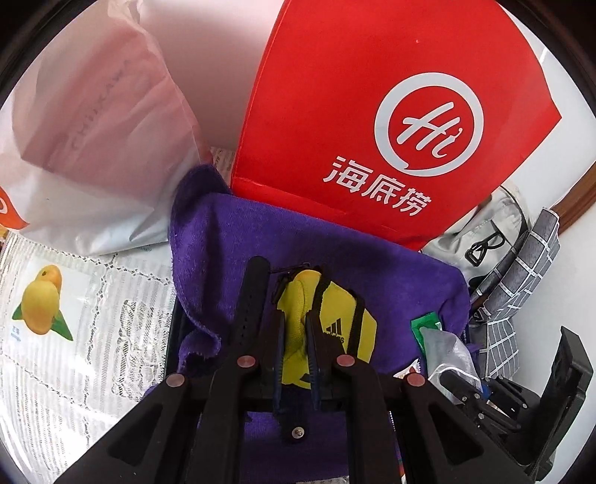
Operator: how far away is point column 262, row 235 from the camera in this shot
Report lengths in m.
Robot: 0.190m
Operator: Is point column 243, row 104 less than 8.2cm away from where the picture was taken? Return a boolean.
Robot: False
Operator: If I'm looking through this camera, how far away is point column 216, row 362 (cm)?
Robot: 13.6cm
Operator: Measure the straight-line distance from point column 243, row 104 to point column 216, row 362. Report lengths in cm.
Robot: 24.4cm
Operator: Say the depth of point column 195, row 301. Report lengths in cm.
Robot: 13.7cm
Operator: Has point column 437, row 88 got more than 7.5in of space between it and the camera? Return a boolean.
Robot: False
